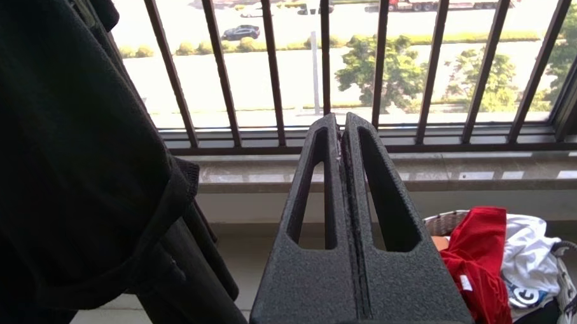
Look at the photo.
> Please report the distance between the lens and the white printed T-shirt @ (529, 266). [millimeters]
Roughly 831 millimeters.
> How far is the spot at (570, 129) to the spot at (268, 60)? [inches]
Roughly 32.9 inches.
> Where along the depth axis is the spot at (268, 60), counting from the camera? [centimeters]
Roughly 101.3 centimeters.
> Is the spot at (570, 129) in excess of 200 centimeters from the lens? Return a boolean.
False
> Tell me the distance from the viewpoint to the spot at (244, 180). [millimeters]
Roughly 1168 millimeters.
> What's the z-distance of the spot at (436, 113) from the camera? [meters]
Roughly 1.116 meters.
